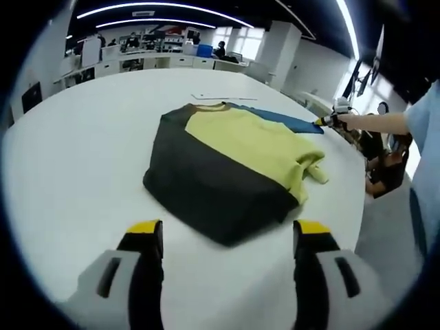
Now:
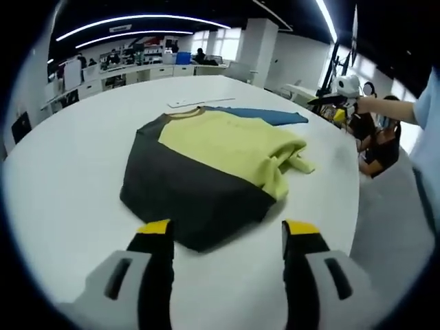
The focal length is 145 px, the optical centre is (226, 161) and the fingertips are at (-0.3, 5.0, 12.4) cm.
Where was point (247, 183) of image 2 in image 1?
[277, 185]
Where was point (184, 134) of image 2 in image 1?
[211, 127]
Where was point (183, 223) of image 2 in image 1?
[208, 216]
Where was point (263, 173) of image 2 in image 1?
[293, 177]
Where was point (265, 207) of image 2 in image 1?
[287, 209]
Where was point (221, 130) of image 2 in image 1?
[247, 130]
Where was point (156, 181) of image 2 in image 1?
[183, 170]
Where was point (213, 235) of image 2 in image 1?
[240, 231]
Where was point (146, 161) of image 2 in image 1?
[173, 148]
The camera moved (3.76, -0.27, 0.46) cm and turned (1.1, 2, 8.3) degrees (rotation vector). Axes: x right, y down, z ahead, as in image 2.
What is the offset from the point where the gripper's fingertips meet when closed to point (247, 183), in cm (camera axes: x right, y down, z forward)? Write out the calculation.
In image 1: (277, 185)
Lens distortion: too large to triangulate
Depth by eye ≈ 17.2 cm
Right of the camera = (x − centre x) × depth ÷ focal length = (247 − 226) × 17.2 ÷ 145 = 2.5 cm
Down from the camera = (y − centre y) × depth ÷ focal length = (183 − 161) × 17.2 ÷ 145 = 2.6 cm
From the fingertips = (right, down, depth) − fingertips = (2.5, 2.6, 17.2) − (-0.3, 5.0, 12.4) = (2.8, -2.4, 4.8) cm
Would closing now pinch that exact spot? no
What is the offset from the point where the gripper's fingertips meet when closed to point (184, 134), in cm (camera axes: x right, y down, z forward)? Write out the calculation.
In image 1: (211, 127)
Lens distortion: too large to triangulate
Depth by eye ≈ 30.0 cm
Right of the camera ≈ -9.0 cm
Down from the camera ≈ -5.9 cm
From the fingertips = (right, down, depth) − fingertips = (-9.0, -5.9, 30.0) − (-0.3, 5.0, 12.4) = (-8.7, -10.9, 17.6) cm
Would closing now pinch that exact spot? no
